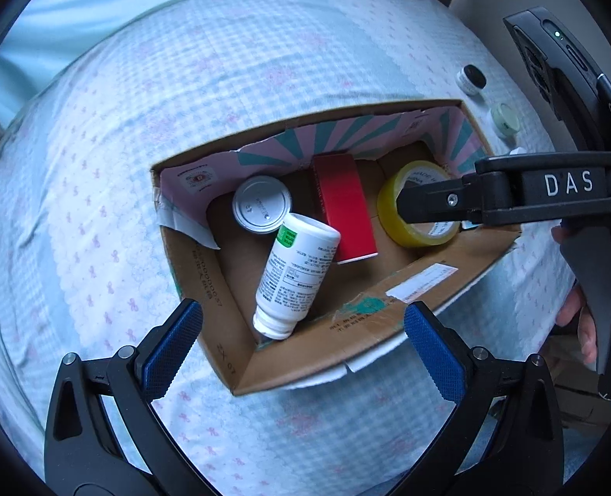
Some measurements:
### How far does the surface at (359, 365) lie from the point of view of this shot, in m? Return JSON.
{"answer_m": 0.149}

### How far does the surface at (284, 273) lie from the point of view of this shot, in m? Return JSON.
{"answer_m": 0.173}

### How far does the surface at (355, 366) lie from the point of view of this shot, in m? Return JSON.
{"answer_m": 0.149}

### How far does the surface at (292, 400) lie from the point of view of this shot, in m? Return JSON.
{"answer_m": 0.218}

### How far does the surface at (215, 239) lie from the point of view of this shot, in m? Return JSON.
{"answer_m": 0.218}

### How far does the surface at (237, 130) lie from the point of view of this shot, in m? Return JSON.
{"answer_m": 0.234}

